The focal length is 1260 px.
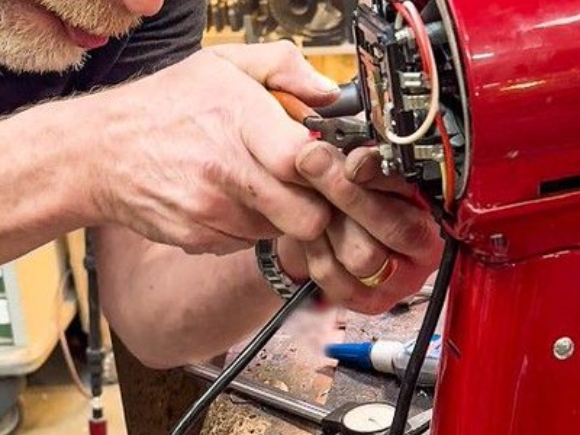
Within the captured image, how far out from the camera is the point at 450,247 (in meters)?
0.79

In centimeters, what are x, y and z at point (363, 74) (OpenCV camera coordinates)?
(5, -9, 77)

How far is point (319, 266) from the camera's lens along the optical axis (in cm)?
86

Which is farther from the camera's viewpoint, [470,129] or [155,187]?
[155,187]

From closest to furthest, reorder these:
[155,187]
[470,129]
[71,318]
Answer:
[470,129], [155,187], [71,318]

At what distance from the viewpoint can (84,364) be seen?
3276 millimetres

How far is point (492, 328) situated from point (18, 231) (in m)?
0.32

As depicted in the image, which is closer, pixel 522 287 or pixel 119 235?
pixel 522 287

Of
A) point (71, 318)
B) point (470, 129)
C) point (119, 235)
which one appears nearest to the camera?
point (470, 129)

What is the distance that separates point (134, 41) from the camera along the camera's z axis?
4.06ft

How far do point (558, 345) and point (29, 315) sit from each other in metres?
2.16

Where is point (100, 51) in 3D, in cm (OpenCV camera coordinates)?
(-18, -16, 122)

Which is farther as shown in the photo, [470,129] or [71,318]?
[71,318]

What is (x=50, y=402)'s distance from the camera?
315 centimetres

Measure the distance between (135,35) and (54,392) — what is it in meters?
2.10

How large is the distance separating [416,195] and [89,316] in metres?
2.14

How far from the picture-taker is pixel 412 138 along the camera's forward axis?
70cm

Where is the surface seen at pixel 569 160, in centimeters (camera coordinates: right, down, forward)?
(16, -3, 71)

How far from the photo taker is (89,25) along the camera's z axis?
107cm

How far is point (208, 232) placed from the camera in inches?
32.7

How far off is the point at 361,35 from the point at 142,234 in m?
0.21

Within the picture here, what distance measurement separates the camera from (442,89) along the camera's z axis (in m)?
0.71

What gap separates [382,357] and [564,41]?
60 centimetres
